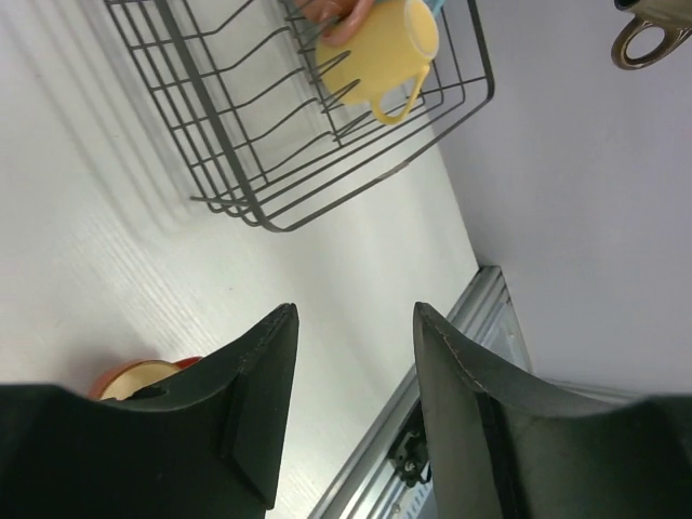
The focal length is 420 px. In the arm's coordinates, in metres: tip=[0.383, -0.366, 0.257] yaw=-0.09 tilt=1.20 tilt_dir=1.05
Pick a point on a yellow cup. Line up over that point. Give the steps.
Yellow cup: at (393, 49)
Going straight down, the gripper lands at: (125, 315)
Gap right in the picture ≈ 0.168 m
Gap up in the picture ≈ 0.240 m
Picture right, in the arm's axes = (cos(yaw), sin(yaw)) = (cos(-0.09), sin(-0.09)) = (0.996, -0.090)
Picture up, in the arm's axes = (-sin(yaw), cos(yaw)) = (0.090, 0.996)
Move = gap right * picture right + gap up * picture up = 0.168 * (0.996, -0.090) + 0.240 * (0.090, 0.996) = (0.189, 0.224) m
Goal = tip + move = (0.383, -0.366) + (0.189, 0.224) = (0.572, -0.142) m
Distance to move = sqrt(0.189^2 + 0.224^2) = 0.293 m
Lined up to begin with (within 0.02 m)? 0.293 >= 0.02, so no
